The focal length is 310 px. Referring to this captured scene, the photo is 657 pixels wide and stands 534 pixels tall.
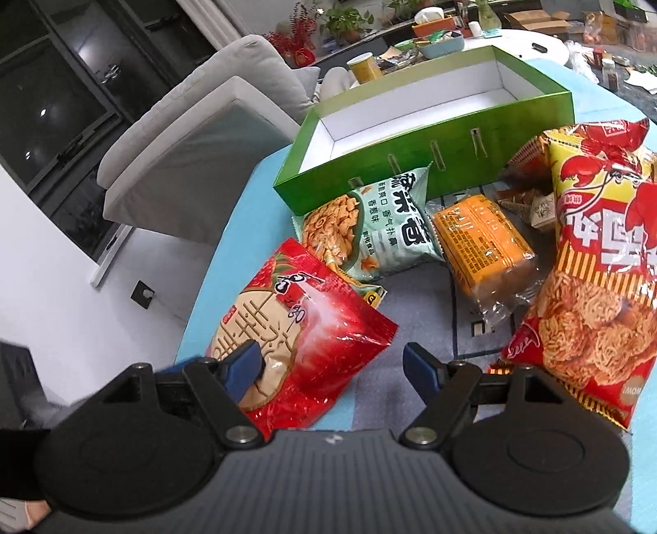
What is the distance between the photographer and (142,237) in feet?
3.43

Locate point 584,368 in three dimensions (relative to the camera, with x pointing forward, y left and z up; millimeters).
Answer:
(91, -106, -40)

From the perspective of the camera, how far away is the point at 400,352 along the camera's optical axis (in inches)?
7.33

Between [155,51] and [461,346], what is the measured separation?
211.1 centimetres

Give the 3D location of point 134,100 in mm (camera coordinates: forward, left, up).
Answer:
(1188, 1057, 932)

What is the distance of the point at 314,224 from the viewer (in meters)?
0.25

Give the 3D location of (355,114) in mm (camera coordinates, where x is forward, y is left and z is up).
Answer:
(390, -33, 224)

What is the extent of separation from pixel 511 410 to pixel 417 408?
0.11 meters

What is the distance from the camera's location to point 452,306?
18.7 cm

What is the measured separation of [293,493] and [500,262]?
0.15 meters

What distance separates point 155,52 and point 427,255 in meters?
2.05

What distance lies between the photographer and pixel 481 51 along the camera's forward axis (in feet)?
0.92

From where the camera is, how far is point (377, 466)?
0.05 meters

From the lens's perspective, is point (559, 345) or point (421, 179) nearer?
point (559, 345)

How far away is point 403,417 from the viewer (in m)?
0.16

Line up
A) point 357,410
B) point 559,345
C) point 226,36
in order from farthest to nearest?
point 226,36, point 357,410, point 559,345

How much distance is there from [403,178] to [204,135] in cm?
43.4

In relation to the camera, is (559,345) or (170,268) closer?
(559,345)

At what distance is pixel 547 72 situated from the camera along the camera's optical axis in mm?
290

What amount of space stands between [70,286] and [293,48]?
221.3 cm

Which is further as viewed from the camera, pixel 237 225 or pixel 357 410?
pixel 237 225

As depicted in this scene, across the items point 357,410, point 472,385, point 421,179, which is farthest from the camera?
point 421,179

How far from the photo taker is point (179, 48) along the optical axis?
1.48m
